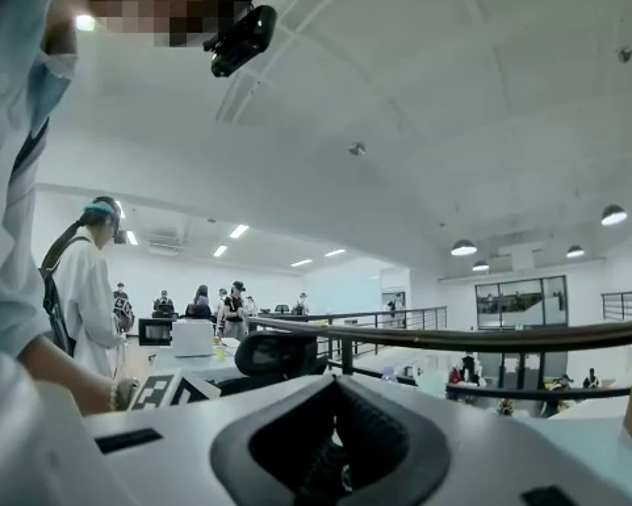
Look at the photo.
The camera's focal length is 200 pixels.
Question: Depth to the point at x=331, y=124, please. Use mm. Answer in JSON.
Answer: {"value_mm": 2581}

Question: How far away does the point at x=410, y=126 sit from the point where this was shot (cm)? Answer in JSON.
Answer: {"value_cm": 244.2}

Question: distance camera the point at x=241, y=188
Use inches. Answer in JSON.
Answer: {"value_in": 95.1}

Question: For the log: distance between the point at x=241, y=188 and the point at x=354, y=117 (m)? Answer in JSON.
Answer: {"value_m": 1.764}

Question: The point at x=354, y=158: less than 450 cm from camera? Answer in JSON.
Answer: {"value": true}

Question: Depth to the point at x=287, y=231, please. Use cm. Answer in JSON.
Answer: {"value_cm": 274.8}

